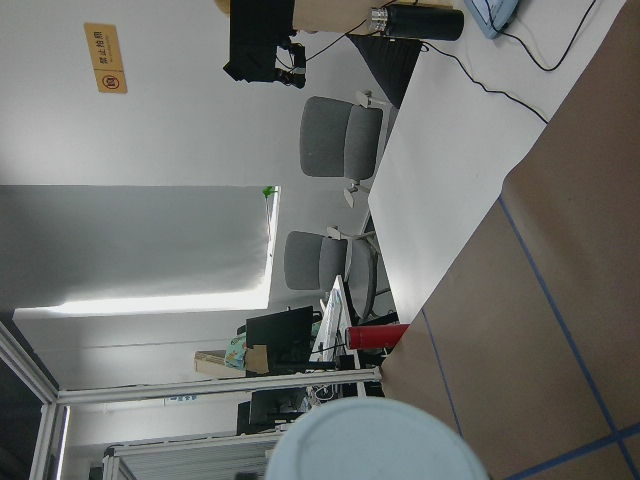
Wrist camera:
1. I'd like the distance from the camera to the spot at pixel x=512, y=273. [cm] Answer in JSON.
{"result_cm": 76.9}
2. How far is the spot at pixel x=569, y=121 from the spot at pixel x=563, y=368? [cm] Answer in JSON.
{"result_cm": 34.7}
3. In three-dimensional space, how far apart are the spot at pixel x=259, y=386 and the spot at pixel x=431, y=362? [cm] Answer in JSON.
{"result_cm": 51.0}
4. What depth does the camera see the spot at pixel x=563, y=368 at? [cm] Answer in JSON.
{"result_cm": 65.8}
